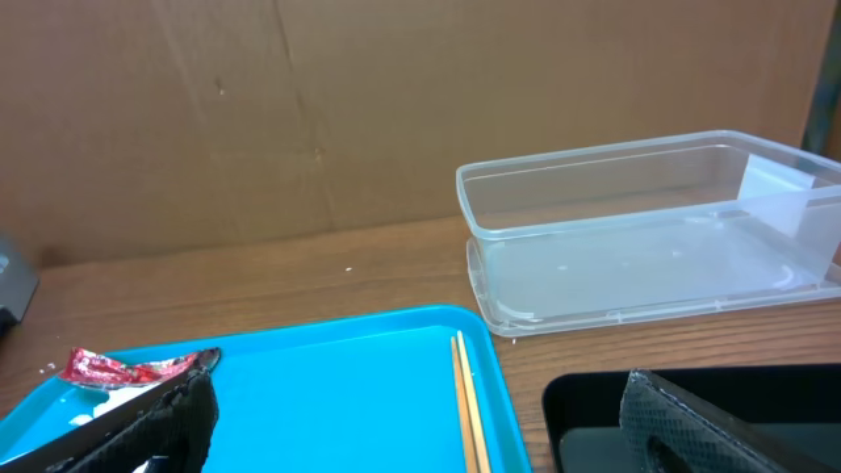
Query: If we cropped this photo down to only its left half, would the red shiny wrapper at <95, 372> still be in it?
Result: yes
Query: Should a person facing the camera turn right to look at the red shiny wrapper at <95, 372>?
Result: yes
